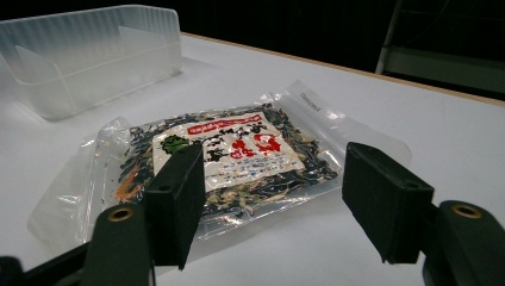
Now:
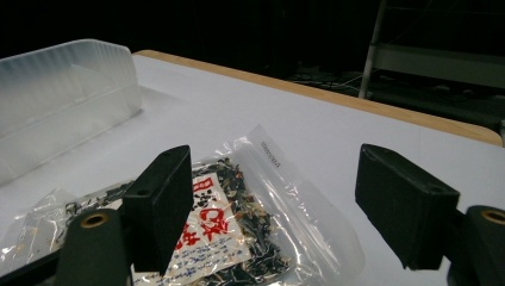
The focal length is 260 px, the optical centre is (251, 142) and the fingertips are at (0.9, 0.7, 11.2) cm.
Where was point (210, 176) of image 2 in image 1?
[258, 114]
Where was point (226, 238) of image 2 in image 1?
[280, 154]
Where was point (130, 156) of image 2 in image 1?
[176, 103]
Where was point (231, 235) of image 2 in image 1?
[284, 152]
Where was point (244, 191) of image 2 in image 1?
[290, 125]
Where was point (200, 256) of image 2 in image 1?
[260, 164]
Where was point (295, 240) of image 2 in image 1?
[341, 158]
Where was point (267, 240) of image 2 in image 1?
[317, 156]
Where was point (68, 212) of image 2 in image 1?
[132, 134]
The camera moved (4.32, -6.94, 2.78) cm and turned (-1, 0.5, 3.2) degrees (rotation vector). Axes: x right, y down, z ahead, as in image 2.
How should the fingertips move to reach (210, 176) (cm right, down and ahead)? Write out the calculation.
In image 1: (258, 114)
Lens distortion: small
With the camera's turn undone = (258, 114) rotated by (1, -0.5, -3.2) degrees = (254, 109)
Disparity in y = 109 - 176 = -67 px
Pixels from centre = 109 - 142 = -33 px
Depth = (focal length × move down - pixels from centre × move ahead) / disparity = (260 × (-6.94) - (-33) × 2.78) / (-67) = (-1804.4 - (-91.74)) / (-67) = -1712.66 / (-67) = 25.6 cm
Right of the camera = (x - centre x) × depth / focal length = (210 - 251) × 25.6 / 260 = -4.0 cm
Down from the camera = (y - centre y) × depth / focal length = (176 - 142) × 25.6 / 260 = 3.3 cm
From the fingertips = (right, down, depth) - fingertips = (-4.0, 3.3, 25.6) - (0.9, 0.7, 11.2) = (-4.9, 2.6, 14.4) cm
Between the fingers? no
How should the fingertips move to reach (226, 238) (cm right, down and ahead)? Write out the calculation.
In image 1: (280, 154)
Lens distortion: small
With the camera's turn undone = (280, 154) rotated by (1, -0.5, -3.2) degrees = (278, 148)
Disparity in y = 148 - 238 = -90 px
Pixels from centre = 148 - 142 = 6 px
Depth = (focal length × move down - pixels from centre × move ahead) / disparity = (260 × (-6.94) - 6 × 2.78) / (-90) = (-1804.4 - 16.68) / (-90) = -1821.08 / (-90) = 20.2 cm
Right of the camera = (x - centre x) × depth / focal length = (226 - 251) × 20.2 / 260 = -1.9 cm
Down from the camera = (y - centre y) × depth / focal length = (238 - 142) × 20.2 / 260 = 7.5 cm
From the fingertips = (right, down, depth) - fingertips = (-1.9, 7.5, 20.2) - (0.9, 0.7, 11.2) = (-2.8, 6.8, 9.0) cm
Between the fingers? no
